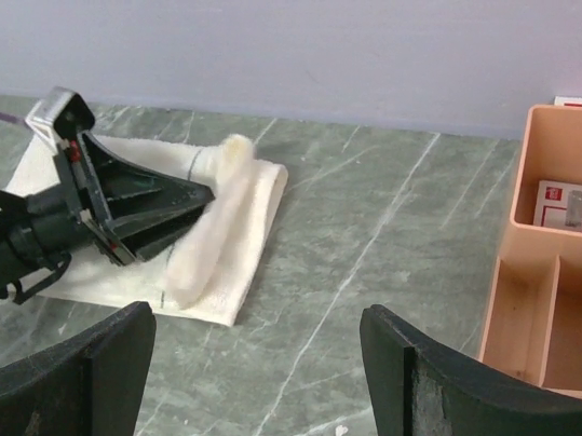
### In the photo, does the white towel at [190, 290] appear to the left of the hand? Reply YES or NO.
YES

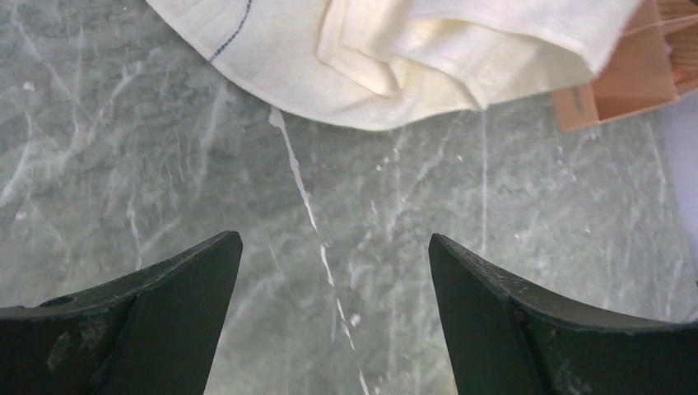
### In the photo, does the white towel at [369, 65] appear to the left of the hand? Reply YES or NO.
NO

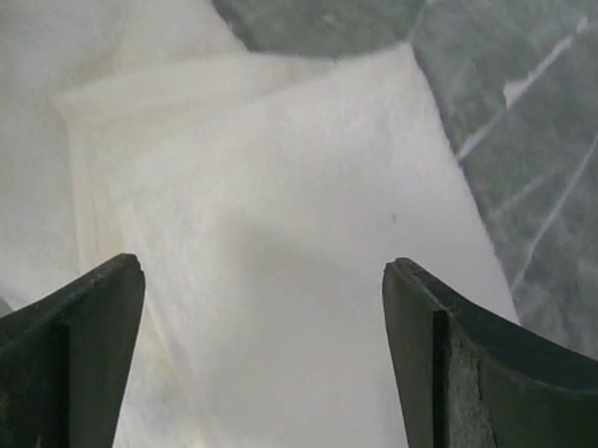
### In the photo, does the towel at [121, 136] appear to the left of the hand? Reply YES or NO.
YES

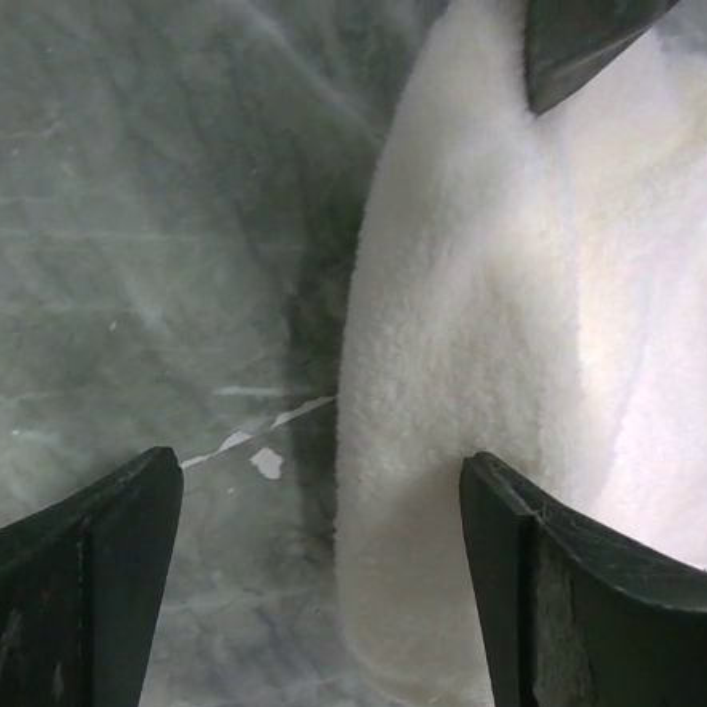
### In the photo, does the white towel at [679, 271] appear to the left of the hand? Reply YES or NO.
NO

